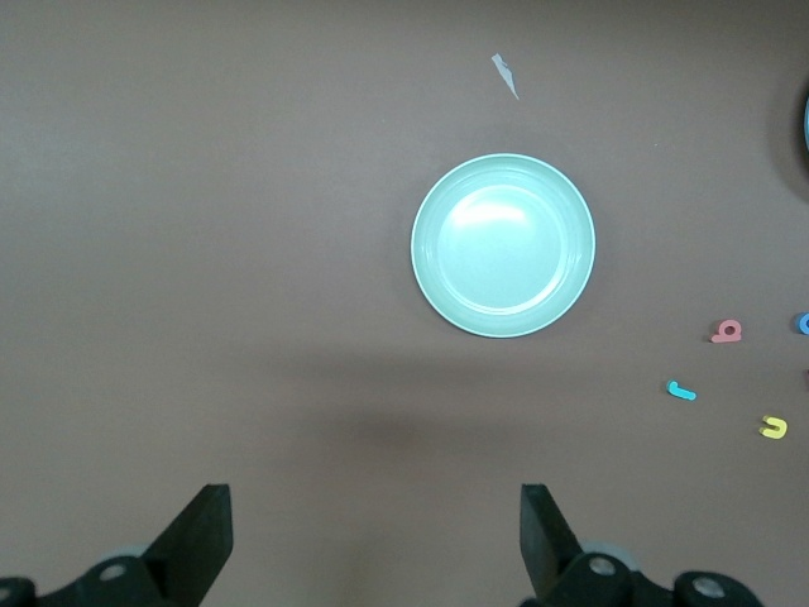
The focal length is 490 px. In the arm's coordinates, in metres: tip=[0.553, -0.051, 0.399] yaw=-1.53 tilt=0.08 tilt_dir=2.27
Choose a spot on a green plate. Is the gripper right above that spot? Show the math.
Green plate: pixel (503, 234)
Where the gripper would land: (421, 315)
Gap right in the picture ≈ 0.093 m
Gap up in the picture ≈ 0.090 m
Picture right, in the arm's axes = (cos(yaw), sin(yaw)) = (cos(-1.53), sin(-1.53)) = (0.041, -0.999)
Picture up, in the arm's axes = (-sin(yaw), cos(yaw)) = (0.999, 0.041)
Move = gap right × picture right + gap up × picture up = 0.093 × (0.041, -0.999) + 0.090 × (0.999, 0.041) = (0.094, -0.089) m
Goal = tip + move = (0.553, -0.051) + (0.094, -0.089) = (0.647, -0.140) m
Length of the move = √(0.094² + (-0.089)²) = 0.129 m
Lined up (within 0.02 m)? 0.129 ≥ 0.02, so no
